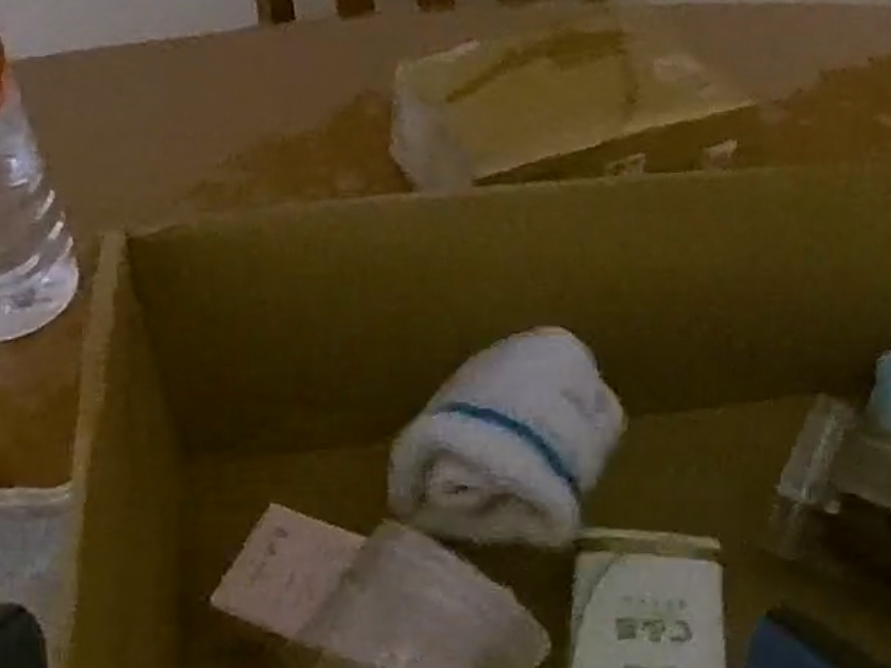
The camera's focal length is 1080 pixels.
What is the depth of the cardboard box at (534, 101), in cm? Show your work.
Real span ≈ 14.0 cm
Edge pixels: (393, 114), (728, 84)
Span in the image = √((728 − 393)² + (114 − 84)²) = 336 px
Depth = focal length × real span ÷ span in the image = 1080 × 14.0 ÷ 336 = 45.0 cm
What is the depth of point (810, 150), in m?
0.48
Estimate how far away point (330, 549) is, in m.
0.30
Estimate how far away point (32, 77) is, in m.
0.56
